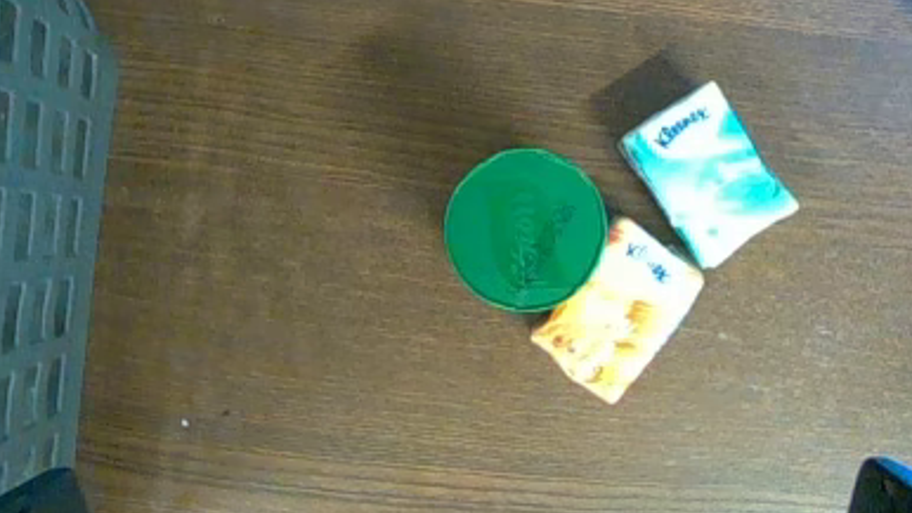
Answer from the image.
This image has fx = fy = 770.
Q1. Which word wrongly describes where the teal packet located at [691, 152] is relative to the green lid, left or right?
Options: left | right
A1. left

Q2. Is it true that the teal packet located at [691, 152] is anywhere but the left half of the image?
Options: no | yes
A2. yes

